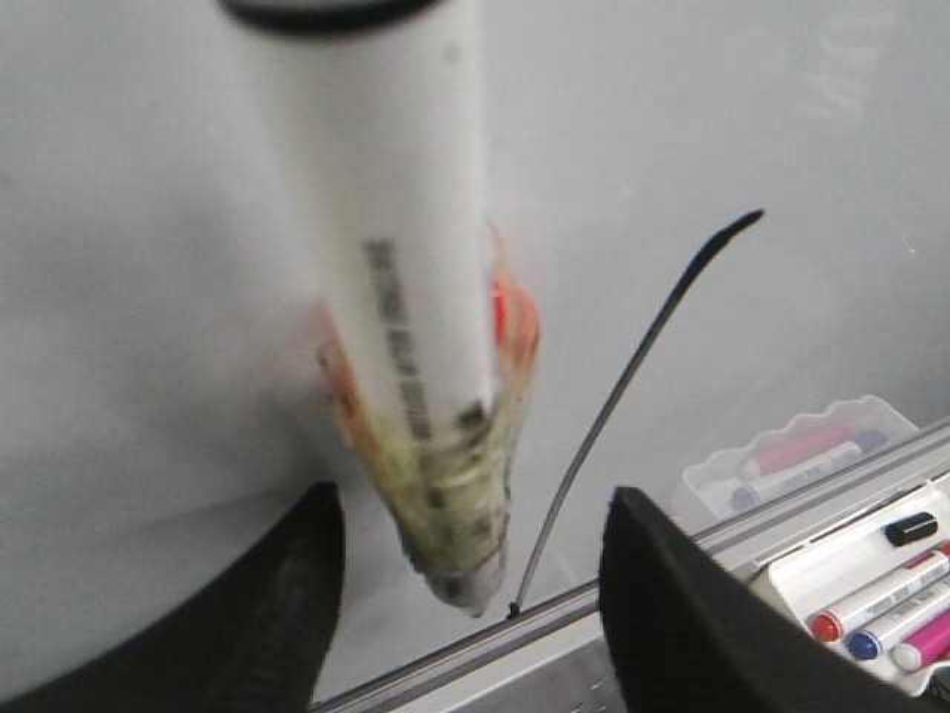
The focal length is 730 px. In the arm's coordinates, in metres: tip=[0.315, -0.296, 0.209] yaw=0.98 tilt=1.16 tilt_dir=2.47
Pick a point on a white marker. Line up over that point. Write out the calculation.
White marker: at (901, 583)
Going straight down, the gripper lands at: (473, 535)
Gap right in the image: about 0.328 m
Gap up in the image: about 0.157 m (as if seen from straight overhead; perspective puts the point's pixel below the landing spot)
Image right, in the arm's axes = (cos(yaw), sin(yaw)) = (cos(0.98), sin(0.98)) = (0.557, 0.830)
Image up, in the arm's axes = (-sin(yaw), cos(yaw)) = (-0.830, 0.557)
Move = gap right * image right + gap up * image up = 0.328 * (0.557, 0.830) + 0.157 * (-0.830, 0.557) = (0.052, 0.360) m
Target = tip + move = (0.315, -0.296) + (0.052, 0.360) = (0.367, 0.064) m
Length of the move = sqrt(0.052^2 + 0.360^2) = 0.364 m
Already lined up (within 0.02 m)? 0.364 >= 0.02, so no
